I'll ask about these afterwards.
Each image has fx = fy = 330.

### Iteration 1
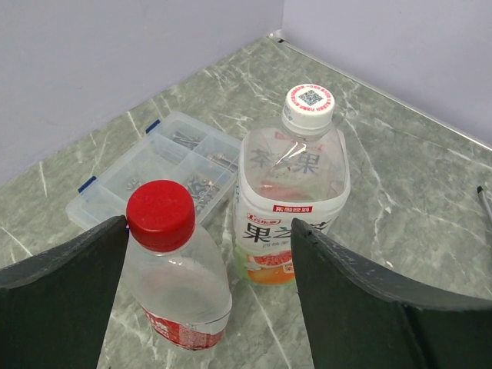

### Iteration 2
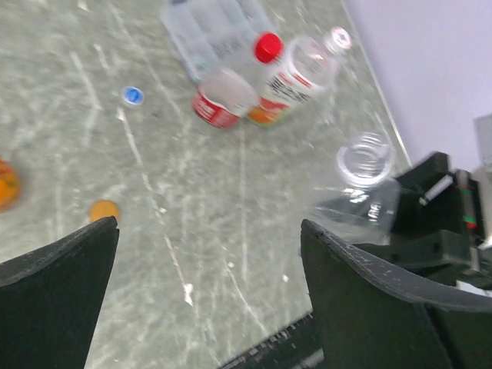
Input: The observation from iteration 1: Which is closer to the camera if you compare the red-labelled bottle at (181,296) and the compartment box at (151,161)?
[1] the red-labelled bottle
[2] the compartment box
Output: 1
